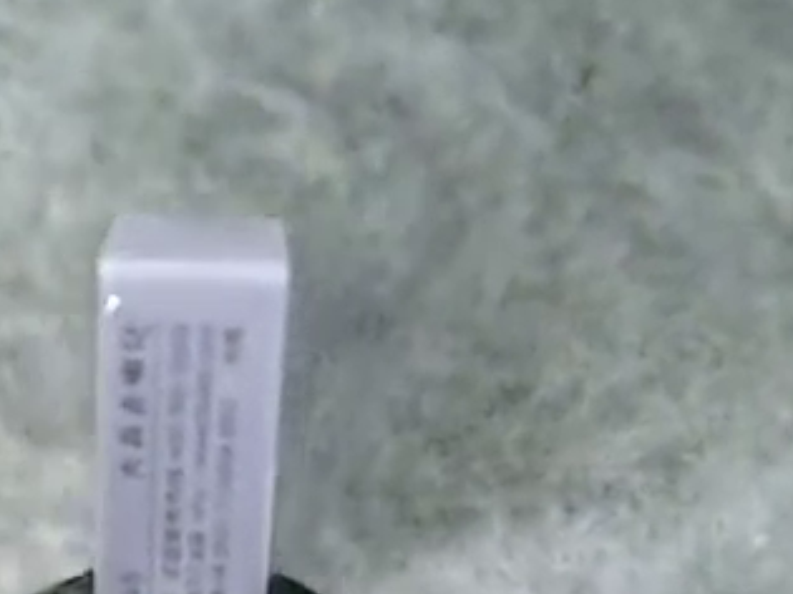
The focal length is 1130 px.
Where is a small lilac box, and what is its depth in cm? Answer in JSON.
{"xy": [195, 464], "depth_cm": 10.6}
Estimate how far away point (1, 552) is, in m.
0.151
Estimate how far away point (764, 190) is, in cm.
12.8
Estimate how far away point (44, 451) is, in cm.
14.5
